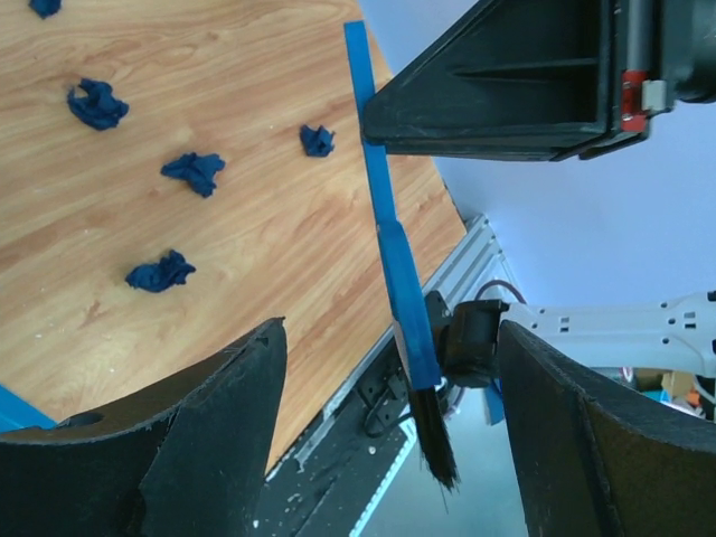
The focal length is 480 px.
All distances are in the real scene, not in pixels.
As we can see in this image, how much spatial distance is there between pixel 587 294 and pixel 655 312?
400 millimetres

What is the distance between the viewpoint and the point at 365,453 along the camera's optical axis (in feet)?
1.733

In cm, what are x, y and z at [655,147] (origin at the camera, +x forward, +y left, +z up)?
(61.2, -39.5, 16.2)

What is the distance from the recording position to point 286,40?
22.09 inches

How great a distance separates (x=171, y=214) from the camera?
43.0 cm

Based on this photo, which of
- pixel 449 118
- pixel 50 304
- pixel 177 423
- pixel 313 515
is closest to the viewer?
pixel 177 423

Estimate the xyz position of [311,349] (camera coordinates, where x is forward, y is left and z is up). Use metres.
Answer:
(0.510, 0.048, -0.085)

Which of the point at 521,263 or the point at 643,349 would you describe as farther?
the point at 521,263

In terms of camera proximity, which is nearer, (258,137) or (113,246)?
(113,246)

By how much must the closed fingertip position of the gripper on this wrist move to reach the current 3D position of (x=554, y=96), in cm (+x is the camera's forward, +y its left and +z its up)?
(1.6, -5.9, 7.9)

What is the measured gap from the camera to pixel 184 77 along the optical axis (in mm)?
462

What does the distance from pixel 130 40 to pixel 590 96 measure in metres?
0.412

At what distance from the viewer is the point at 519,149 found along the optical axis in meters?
0.183

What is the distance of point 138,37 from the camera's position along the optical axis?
43.7 cm

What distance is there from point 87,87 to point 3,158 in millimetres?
79

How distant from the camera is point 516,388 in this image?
121mm

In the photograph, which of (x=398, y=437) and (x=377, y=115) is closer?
(x=377, y=115)

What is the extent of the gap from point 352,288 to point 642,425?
1.637 ft

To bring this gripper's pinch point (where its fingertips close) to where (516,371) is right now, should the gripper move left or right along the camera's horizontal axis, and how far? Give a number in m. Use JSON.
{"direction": "right", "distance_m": 0.031}

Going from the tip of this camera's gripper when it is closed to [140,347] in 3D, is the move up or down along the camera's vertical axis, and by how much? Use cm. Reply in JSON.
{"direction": "down", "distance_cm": 4.3}

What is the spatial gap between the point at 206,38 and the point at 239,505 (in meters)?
0.485

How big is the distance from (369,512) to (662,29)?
51.2 centimetres

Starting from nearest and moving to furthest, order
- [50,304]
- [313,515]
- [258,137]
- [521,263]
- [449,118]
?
1. [449,118]
2. [50,304]
3. [313,515]
4. [258,137]
5. [521,263]

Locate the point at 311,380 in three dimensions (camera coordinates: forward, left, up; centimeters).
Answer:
(50.2, 4.7, -11.6)

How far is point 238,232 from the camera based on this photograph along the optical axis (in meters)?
0.473

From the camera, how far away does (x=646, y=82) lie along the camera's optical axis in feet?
0.465

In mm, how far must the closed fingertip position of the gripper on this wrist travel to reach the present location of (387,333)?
449
